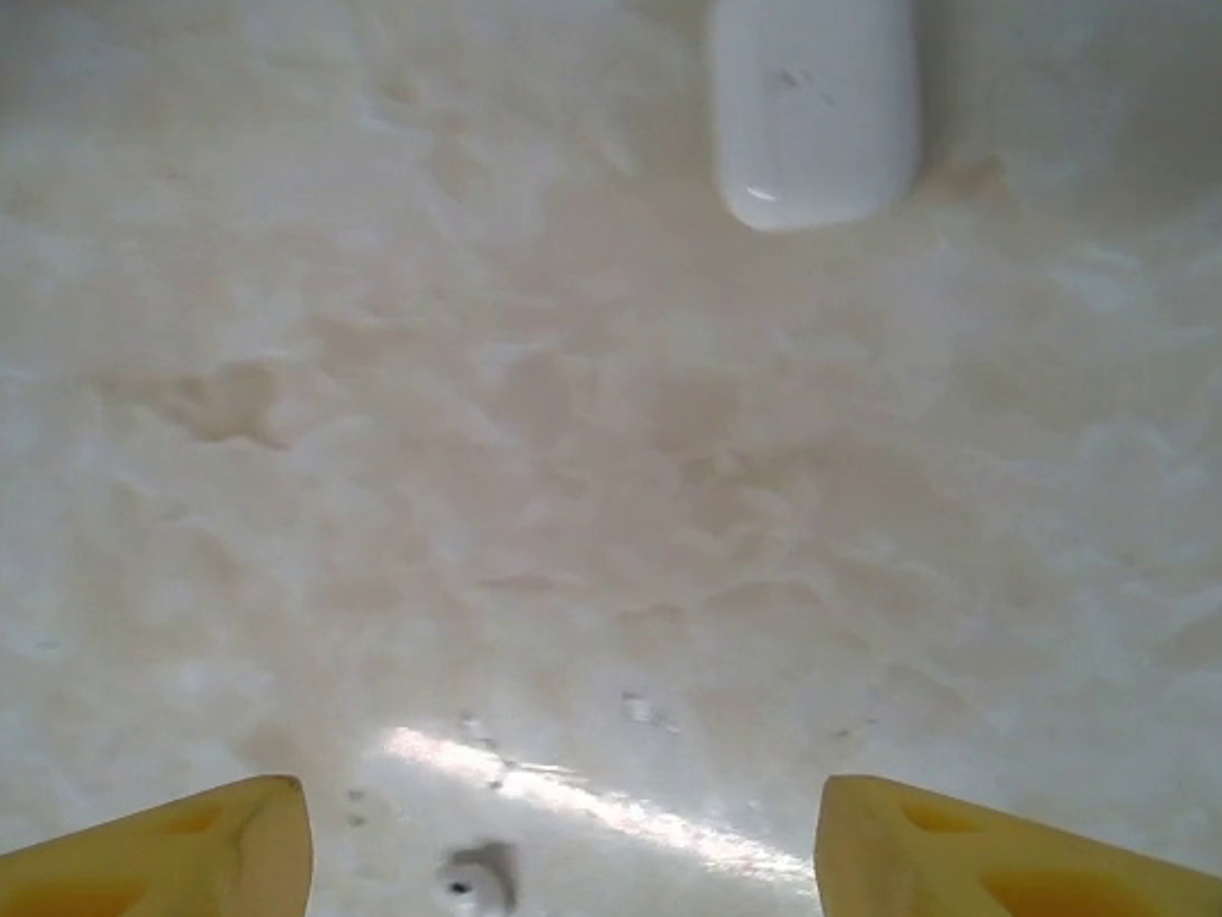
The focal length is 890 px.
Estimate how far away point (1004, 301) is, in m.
0.198
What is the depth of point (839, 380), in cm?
21.3
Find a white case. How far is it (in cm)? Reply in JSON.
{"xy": [814, 82], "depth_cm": 18.9}
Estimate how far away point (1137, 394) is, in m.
0.190
